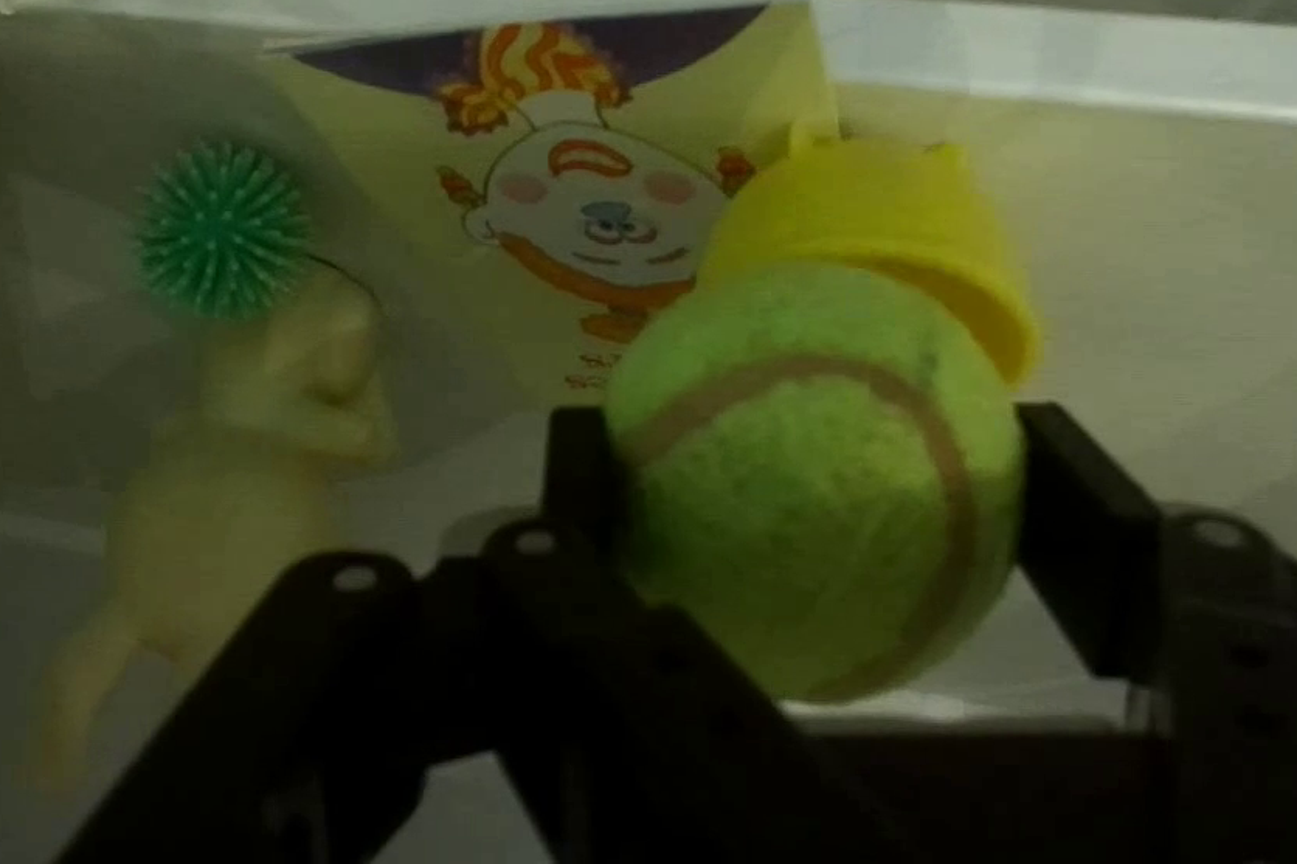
Prompt: Would a ruler show the green spiky ball located at x=224, y=230 as wider than 3 inches?
Response: No.

Prompt: Not the pixel distance, the real one: how far is the yellow-green tennis ball located at x=815, y=508 from the clown-face card located at x=598, y=197 (inches)? Round it.
Response: 4

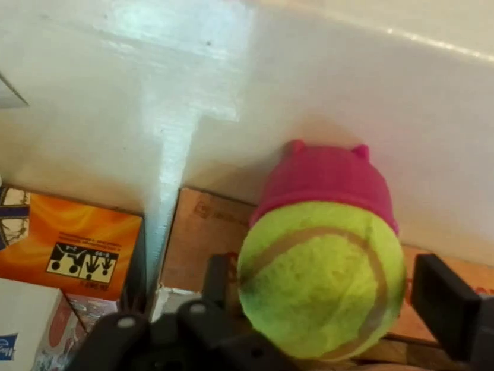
Prompt: Would a ruler show the yellow-green tennis ball as wider than 3.9 inches?
Response: No.

